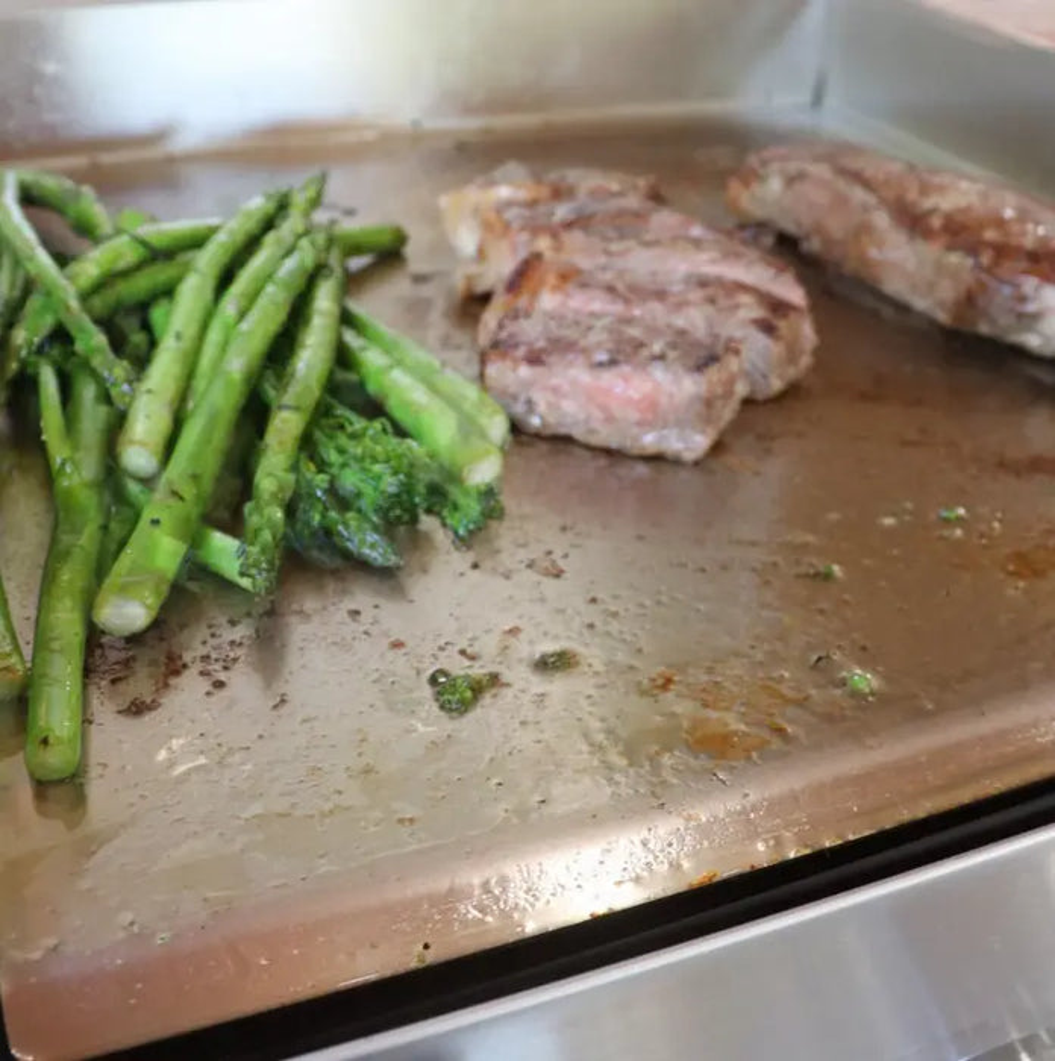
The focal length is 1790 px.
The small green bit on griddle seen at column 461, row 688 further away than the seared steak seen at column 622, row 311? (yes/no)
No.
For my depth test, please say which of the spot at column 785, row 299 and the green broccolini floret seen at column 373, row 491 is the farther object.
The spot at column 785, row 299.
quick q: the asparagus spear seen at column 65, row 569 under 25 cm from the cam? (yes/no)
No.
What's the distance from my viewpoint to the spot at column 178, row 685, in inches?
Approx. 18.6 in.
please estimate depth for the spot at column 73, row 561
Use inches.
Approx. 19.1 in.
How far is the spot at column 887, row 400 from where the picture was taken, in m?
Approx. 0.603 m.
